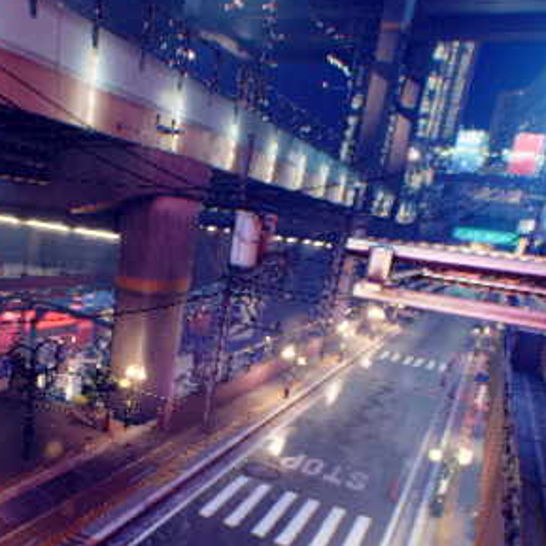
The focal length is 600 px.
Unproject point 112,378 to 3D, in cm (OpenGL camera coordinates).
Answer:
(-550, -362, -1986)

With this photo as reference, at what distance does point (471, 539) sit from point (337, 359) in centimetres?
2128

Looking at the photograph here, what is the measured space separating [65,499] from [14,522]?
1812mm

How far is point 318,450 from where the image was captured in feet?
72.5

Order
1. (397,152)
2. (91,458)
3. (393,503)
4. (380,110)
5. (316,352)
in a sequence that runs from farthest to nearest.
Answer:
(397,152) > (380,110) > (316,352) > (393,503) > (91,458)

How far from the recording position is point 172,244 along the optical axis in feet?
70.6

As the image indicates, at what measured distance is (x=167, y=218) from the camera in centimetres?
2084

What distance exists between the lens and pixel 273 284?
64.8 m

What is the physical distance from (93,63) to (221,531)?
42.2 ft

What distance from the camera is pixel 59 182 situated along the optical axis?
20863 millimetres

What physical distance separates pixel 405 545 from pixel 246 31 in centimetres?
5337

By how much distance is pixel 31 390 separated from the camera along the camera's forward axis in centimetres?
1557

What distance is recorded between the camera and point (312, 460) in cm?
2101

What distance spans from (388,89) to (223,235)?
21481mm

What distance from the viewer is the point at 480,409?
26.5m

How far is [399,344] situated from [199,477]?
33908 mm

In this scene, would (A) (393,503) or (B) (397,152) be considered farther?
(B) (397,152)

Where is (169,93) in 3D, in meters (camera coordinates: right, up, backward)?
(-3.60, 5.69, -21.18)

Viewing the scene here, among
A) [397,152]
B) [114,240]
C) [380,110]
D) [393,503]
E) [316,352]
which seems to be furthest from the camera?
[114,240]

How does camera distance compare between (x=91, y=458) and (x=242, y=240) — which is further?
(x=242, y=240)

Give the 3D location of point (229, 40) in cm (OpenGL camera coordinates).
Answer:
(-469, 2047, -6099)

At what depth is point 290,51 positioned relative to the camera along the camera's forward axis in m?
67.4

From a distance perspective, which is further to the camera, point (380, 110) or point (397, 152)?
point (397, 152)
